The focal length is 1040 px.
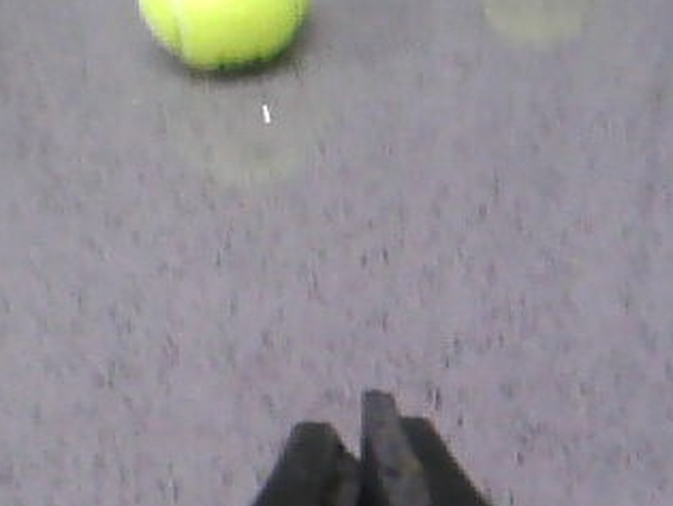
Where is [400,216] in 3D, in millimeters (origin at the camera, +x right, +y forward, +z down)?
(22, 361, -13)

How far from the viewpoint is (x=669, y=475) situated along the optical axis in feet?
0.88

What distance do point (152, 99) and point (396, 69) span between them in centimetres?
10.2

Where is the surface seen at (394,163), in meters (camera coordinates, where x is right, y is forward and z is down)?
(0.021, 0.385, -0.033)

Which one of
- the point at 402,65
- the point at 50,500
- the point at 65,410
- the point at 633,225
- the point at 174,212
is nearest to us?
the point at 50,500

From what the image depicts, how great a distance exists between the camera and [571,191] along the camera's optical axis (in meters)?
0.36

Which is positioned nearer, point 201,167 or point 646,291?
point 646,291

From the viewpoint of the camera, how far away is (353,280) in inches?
13.34

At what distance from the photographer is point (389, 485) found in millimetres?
102

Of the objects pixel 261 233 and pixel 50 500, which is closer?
pixel 50 500

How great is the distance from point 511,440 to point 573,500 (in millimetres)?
24

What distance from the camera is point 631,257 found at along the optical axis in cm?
33.1

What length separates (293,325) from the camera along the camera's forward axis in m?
0.33

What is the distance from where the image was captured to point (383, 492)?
0.10 meters

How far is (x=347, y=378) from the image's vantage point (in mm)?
307

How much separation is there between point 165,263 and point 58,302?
0.04 metres

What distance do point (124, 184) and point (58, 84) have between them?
8.8 centimetres

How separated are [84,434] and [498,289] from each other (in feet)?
0.43

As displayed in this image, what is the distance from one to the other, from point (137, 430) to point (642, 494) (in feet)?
0.46

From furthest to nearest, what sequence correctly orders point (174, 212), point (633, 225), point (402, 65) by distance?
point (402, 65) → point (174, 212) → point (633, 225)

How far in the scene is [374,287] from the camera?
33.6 centimetres

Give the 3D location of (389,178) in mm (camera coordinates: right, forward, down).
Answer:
(19, 379, -27)

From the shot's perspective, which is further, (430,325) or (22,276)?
(22,276)
